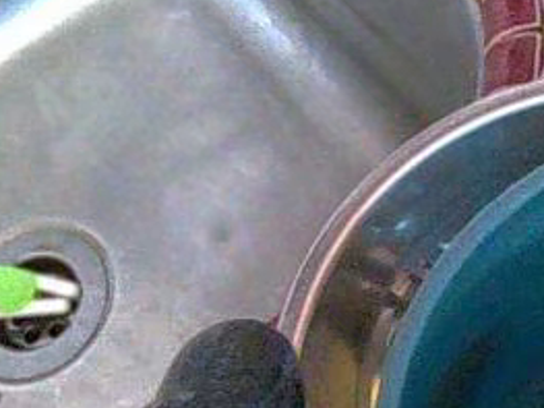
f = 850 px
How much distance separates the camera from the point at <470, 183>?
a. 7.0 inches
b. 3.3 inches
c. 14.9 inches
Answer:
a
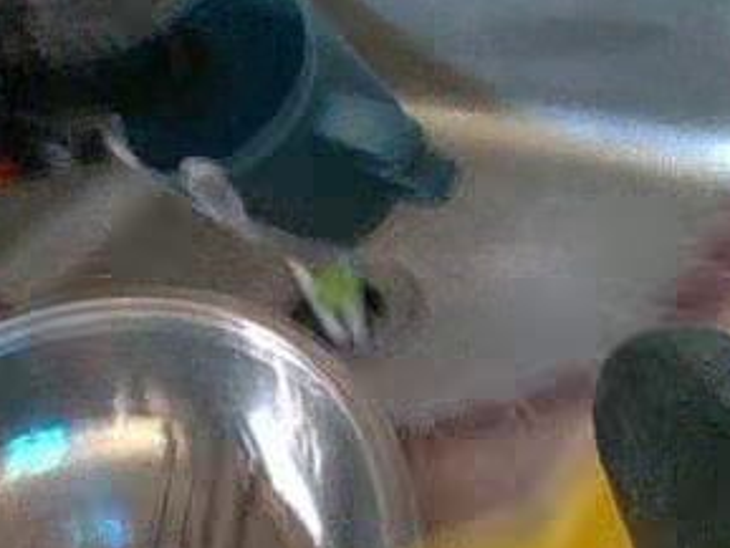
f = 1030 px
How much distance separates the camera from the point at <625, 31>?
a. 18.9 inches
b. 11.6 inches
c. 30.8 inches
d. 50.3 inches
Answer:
a
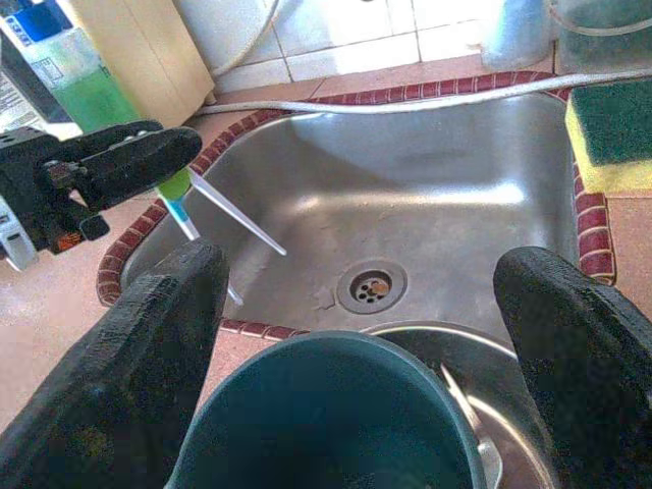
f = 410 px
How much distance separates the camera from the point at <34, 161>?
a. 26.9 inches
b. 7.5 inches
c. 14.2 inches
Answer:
b
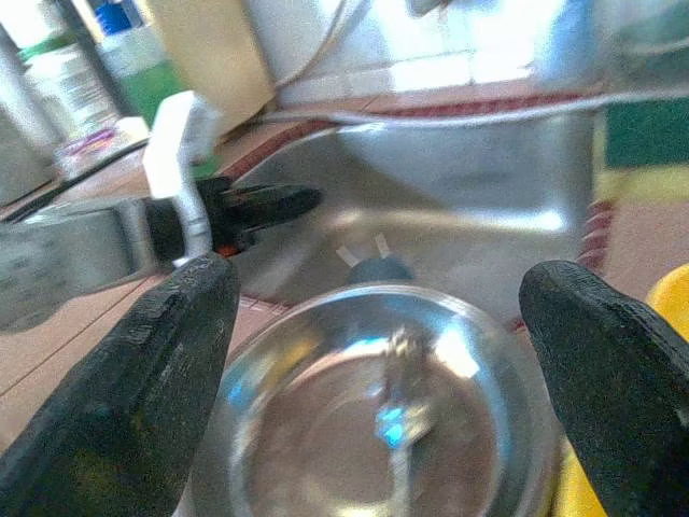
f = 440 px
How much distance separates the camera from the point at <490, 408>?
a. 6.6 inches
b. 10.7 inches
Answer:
a
